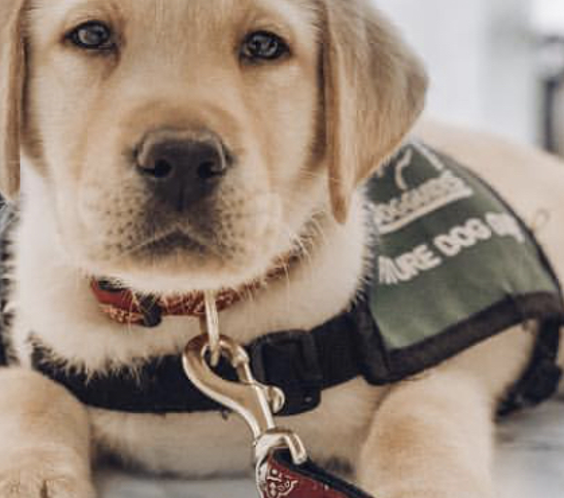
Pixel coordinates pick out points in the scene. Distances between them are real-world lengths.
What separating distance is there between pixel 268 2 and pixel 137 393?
467mm

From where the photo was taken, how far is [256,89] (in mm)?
1621

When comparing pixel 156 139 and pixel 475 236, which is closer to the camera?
pixel 156 139

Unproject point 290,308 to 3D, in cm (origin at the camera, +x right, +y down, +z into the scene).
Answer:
(1, 7, 170)

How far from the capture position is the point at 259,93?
1625mm

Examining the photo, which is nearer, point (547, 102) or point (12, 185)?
point (12, 185)

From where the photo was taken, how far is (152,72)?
61.0 inches

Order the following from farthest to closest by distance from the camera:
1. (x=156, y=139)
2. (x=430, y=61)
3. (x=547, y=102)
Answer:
(x=547, y=102)
(x=430, y=61)
(x=156, y=139)

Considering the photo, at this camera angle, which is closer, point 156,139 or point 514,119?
point 156,139

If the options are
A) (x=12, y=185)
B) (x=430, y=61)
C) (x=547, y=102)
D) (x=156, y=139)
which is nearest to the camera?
(x=156, y=139)

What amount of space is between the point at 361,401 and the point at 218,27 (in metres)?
0.47

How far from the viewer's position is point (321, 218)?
1754 mm

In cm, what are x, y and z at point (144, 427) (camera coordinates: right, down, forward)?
(-16, 21, 172)

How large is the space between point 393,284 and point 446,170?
0.33m

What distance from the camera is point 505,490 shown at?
1700 mm

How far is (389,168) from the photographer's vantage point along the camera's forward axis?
211cm

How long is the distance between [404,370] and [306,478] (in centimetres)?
34

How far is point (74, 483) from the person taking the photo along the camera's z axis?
5.00 feet

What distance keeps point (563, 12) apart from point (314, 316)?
23.2 meters

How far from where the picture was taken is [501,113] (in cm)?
2042

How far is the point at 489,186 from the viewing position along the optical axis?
2.17 m

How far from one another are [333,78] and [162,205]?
13.0 inches

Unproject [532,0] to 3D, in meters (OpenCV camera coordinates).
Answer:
(3.95, -3.92, 23.45)
